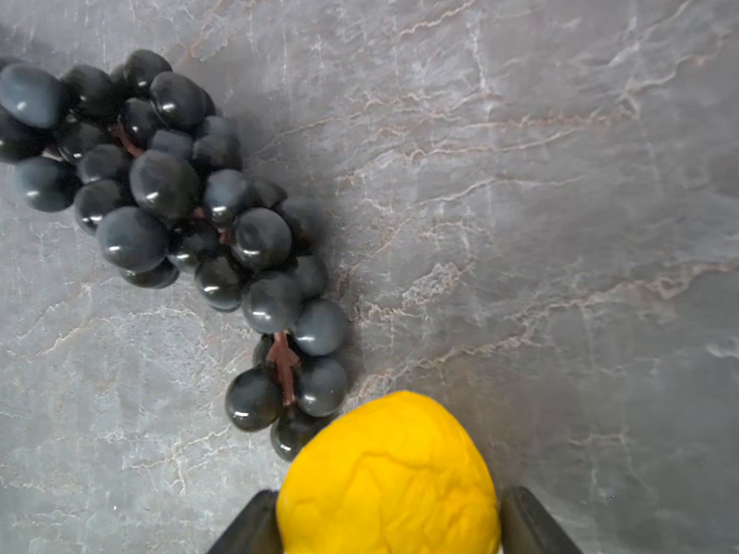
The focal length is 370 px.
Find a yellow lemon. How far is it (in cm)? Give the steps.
Position in the image: (386, 502)
Opposite edges: (277, 510), (497, 510)
Size in the image = 497 - 277 = 220 px
Physical size ≈ 5.0 cm
Depth = focal length · physical size / size in the image = 370 · 5.0 / 220 = 8.4 cm
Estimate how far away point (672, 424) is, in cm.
9.2
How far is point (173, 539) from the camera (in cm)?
17.4
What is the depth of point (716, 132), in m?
0.091
